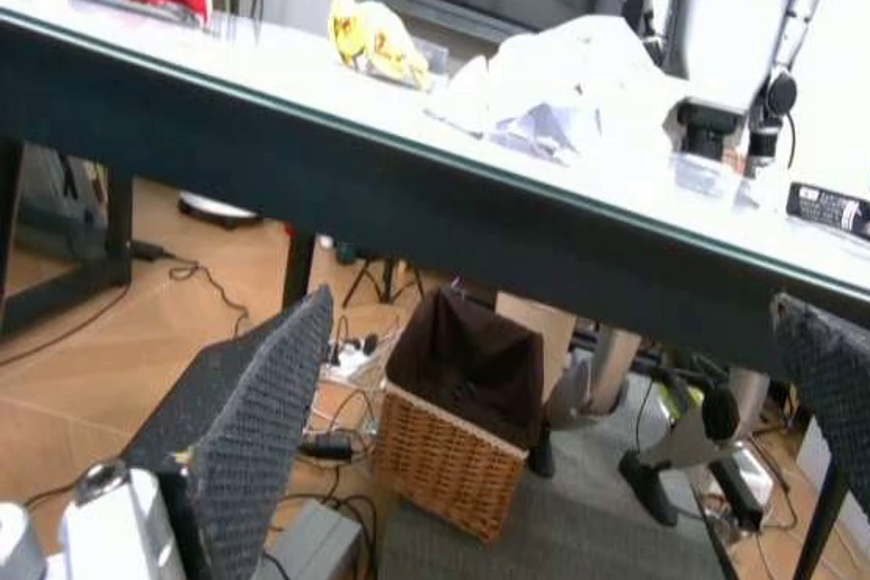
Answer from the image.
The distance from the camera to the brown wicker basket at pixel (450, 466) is 103.9 centimeters.
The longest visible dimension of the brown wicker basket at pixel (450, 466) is 29.1 centimeters.
